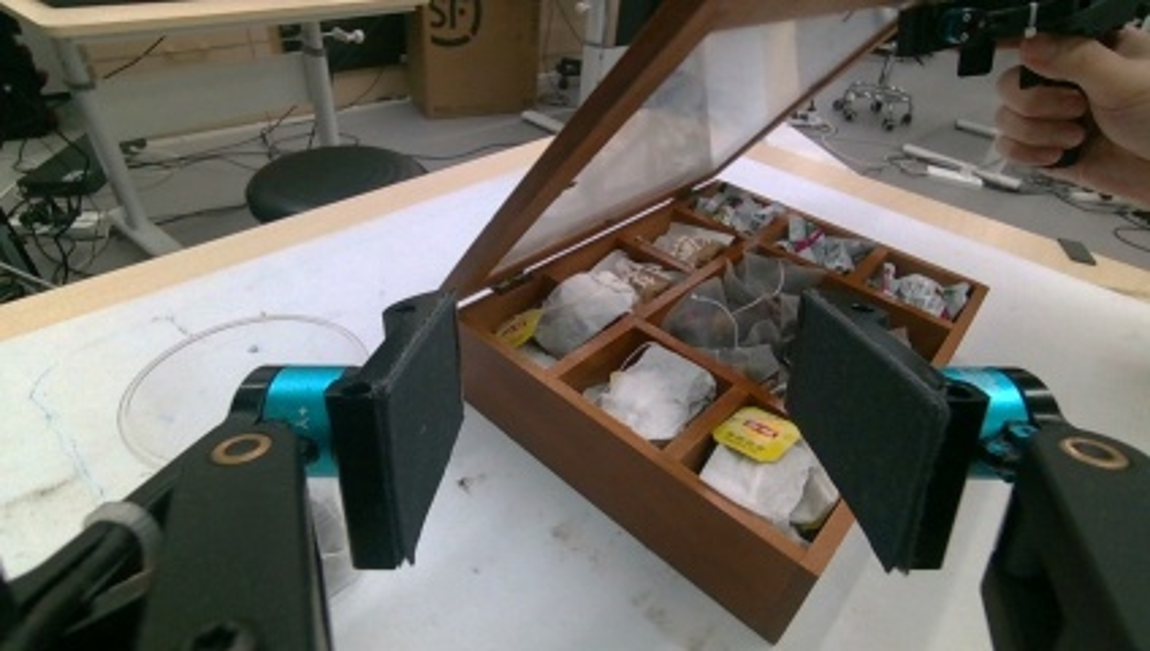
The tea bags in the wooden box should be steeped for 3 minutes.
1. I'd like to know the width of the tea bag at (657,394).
36 mm.
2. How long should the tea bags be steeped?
The tea bags should be steeped for 3 minutes.
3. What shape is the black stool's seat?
The stool's seat is round.
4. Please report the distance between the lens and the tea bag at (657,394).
255 mm.
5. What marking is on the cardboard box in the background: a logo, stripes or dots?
Logo
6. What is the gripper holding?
The gripper isn't holding anything; its jaws are open.
